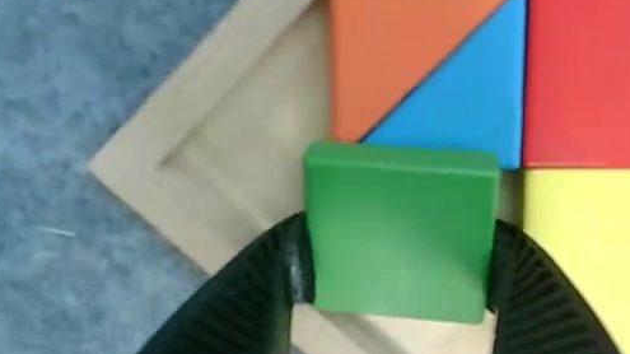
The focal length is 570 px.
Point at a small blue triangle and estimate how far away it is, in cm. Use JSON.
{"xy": [466, 105], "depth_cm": 11.0}
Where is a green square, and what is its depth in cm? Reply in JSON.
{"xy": [401, 219], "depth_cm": 10.8}
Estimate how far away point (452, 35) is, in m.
0.11
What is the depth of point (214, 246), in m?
0.12
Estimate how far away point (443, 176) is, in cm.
10.4
